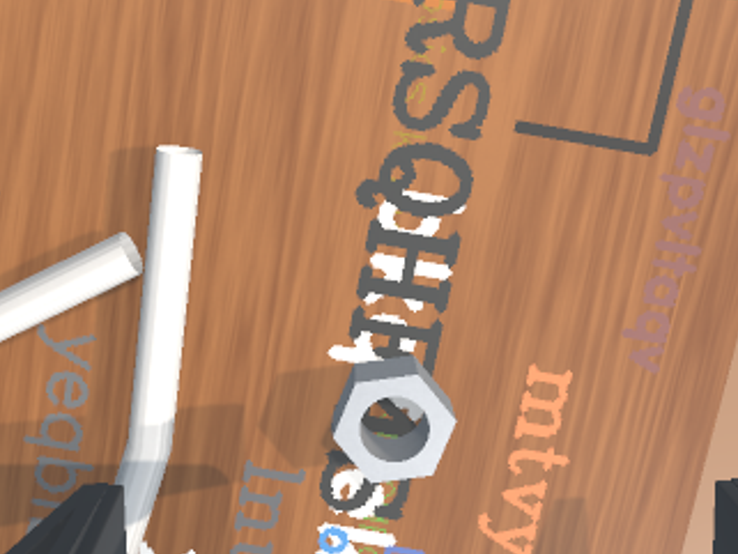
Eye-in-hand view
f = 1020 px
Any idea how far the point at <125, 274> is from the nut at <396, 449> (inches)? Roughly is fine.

about 2 inches

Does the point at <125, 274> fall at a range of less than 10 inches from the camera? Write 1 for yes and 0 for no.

1

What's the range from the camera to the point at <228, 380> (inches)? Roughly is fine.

about 6 inches

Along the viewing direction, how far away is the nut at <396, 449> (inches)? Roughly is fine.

about 6 inches

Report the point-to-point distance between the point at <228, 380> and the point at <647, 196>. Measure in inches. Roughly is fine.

about 3 inches

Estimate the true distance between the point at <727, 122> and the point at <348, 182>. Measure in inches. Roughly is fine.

about 2 inches

